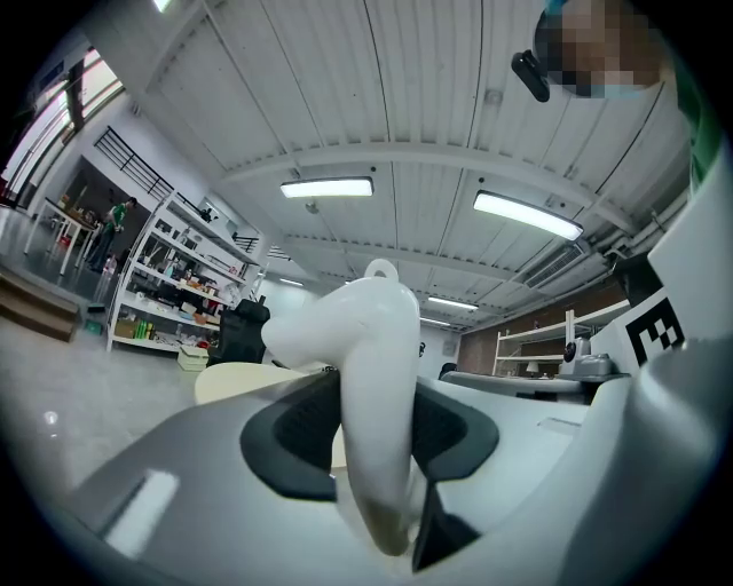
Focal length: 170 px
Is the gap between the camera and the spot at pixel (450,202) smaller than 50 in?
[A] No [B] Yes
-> A
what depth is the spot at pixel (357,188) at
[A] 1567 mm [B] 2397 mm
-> A
